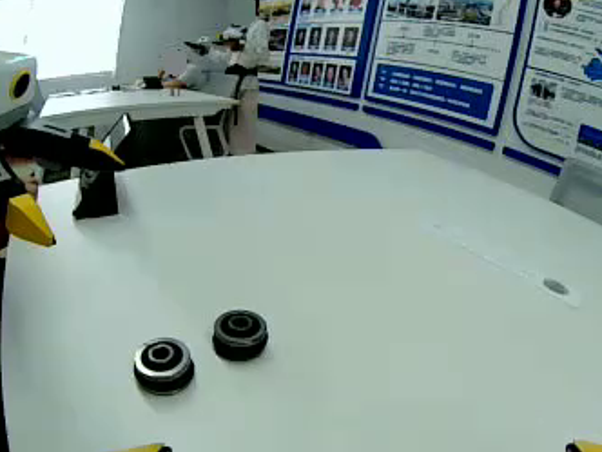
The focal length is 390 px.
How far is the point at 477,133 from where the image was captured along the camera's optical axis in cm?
219.8

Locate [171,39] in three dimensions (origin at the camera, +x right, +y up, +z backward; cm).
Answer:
(-150.7, 208.2, -376.6)

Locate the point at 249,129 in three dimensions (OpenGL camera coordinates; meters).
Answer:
(-0.340, 0.613, -2.394)

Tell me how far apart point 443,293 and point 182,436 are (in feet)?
1.013

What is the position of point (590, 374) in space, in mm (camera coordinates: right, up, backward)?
(276, -140, -272)

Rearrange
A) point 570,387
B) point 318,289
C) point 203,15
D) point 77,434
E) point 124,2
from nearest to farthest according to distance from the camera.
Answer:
point 77,434
point 570,387
point 318,289
point 124,2
point 203,15

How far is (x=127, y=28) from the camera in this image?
3461 millimetres

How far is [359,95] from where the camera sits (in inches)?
115.00

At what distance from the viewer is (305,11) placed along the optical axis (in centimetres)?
322.8

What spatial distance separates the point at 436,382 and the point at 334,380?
0.265ft

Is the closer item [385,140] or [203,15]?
[385,140]

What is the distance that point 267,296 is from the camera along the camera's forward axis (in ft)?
1.191

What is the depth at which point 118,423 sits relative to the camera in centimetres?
20.6

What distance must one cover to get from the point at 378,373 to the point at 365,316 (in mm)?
76

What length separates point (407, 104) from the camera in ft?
8.482

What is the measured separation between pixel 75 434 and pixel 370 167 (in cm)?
82.7

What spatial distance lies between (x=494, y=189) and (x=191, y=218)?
0.769 metres

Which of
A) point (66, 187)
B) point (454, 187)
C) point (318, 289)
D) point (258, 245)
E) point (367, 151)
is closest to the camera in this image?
point (318, 289)

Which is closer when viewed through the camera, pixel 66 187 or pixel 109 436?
pixel 109 436

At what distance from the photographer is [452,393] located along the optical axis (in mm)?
256

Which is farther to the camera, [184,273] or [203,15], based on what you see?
[203,15]

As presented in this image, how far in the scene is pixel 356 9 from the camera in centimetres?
276.2

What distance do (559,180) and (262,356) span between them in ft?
3.358
